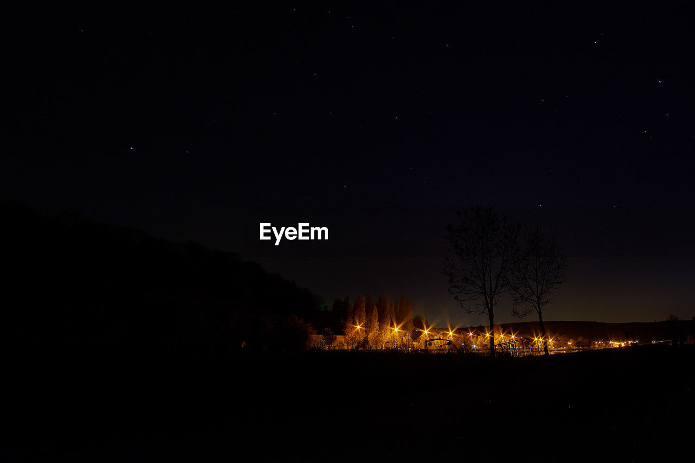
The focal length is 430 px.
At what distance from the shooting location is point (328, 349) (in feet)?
80.6

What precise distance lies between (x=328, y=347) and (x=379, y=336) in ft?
94.2

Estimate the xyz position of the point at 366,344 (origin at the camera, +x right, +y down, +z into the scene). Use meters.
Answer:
(1.86, 11.22, 43.12)

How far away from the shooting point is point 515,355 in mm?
19922

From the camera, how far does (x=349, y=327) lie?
66188 millimetres

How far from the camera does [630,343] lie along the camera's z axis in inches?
1613

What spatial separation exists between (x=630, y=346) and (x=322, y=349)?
22162mm

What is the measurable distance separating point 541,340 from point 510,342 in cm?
151

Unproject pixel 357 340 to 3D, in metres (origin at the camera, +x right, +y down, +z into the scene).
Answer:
(1.13, 12.20, 48.78)

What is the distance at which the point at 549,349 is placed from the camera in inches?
1089

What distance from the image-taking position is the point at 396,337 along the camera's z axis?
6431 cm

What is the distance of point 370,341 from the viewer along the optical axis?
49.5 meters

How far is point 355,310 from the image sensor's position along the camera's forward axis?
7562 centimetres

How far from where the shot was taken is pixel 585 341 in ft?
193

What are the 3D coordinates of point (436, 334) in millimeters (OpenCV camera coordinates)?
(14080, 16262, 68438)
